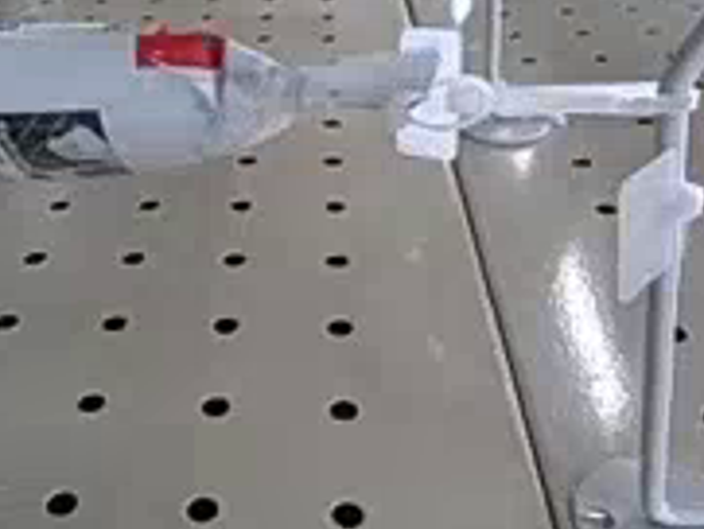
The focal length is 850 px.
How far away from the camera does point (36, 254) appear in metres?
0.31

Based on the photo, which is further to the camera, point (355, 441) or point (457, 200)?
point (457, 200)

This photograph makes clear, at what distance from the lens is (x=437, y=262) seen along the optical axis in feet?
1.03

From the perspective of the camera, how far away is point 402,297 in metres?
0.30

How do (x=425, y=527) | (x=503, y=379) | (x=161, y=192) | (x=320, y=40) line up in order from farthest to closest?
(x=320, y=40), (x=161, y=192), (x=503, y=379), (x=425, y=527)

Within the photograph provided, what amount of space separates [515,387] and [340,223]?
10.1cm

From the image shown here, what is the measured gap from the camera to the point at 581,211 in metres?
0.35

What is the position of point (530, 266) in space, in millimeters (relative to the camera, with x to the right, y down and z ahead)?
(62, 1, 315)

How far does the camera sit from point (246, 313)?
28.5 centimetres

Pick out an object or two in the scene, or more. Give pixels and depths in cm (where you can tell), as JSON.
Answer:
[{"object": "white hook", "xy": [581, 99]}, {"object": "pegboard", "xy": [134, 367], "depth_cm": 26.1}]

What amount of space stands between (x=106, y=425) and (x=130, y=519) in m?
0.04

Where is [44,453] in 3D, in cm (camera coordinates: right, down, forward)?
(-8.7, 5.4, 23.1)

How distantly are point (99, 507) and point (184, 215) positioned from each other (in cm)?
14.2

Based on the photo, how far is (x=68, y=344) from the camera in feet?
0.88

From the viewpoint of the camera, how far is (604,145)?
390mm

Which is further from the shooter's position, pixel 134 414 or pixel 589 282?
pixel 589 282

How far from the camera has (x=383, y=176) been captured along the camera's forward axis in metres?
0.36

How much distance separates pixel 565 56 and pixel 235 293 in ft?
0.89
